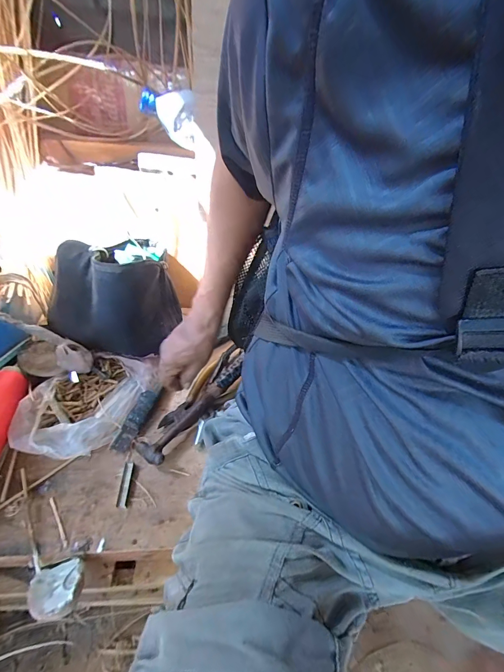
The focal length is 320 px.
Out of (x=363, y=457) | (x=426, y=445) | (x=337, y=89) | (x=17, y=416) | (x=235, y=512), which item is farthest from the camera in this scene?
(x=17, y=416)

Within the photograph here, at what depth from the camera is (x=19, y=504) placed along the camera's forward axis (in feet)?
1.263

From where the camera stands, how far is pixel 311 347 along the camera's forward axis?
23.7cm

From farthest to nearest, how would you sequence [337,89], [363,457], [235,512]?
[235,512] > [363,457] > [337,89]

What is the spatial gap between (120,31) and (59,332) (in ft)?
1.718

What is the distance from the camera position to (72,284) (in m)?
0.490

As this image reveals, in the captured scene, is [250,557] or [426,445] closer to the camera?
[426,445]

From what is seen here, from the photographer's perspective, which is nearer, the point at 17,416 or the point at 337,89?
the point at 337,89

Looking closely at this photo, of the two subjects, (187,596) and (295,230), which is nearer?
(295,230)

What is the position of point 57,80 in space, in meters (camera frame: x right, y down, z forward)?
(-0.293, -0.386, 0.478)

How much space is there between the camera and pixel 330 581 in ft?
0.873

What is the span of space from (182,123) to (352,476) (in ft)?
1.739

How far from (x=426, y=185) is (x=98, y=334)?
476mm

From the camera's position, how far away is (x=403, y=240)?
6.09 inches

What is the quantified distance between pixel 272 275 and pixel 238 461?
18.3 centimetres

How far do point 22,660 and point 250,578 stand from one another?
0.548 metres

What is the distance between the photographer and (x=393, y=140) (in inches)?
5.51

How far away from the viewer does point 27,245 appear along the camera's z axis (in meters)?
0.589

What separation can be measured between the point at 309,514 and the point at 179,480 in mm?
219

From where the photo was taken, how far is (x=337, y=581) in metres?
0.271

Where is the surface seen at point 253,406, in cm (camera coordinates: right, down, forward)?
(0.1, 7.0, 31.3)

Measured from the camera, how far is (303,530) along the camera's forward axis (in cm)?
27.1

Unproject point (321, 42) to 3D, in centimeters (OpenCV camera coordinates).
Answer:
(2.9, -12.6, 13.5)
